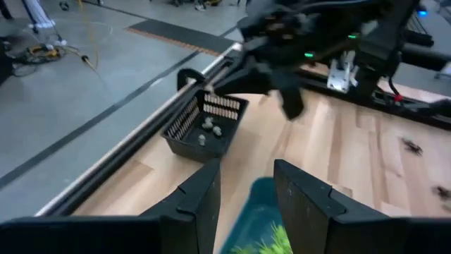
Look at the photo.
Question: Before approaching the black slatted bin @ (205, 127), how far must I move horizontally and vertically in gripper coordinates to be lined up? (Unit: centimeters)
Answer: It's 5.5 cm left and 9.5 cm down.

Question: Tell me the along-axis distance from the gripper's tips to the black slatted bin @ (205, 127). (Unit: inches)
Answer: 12.9 in along the approach axis.

